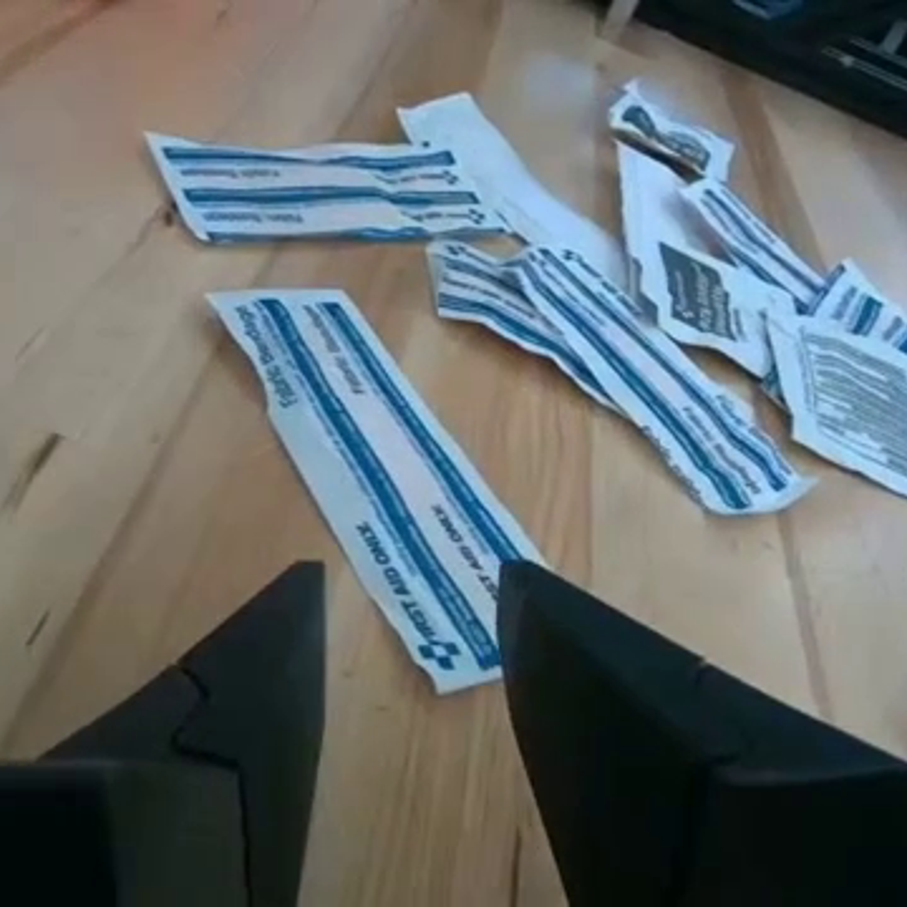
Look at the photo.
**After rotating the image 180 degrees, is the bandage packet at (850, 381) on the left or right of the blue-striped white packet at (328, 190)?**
left

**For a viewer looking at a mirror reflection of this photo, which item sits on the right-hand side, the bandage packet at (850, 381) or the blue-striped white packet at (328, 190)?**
the blue-striped white packet

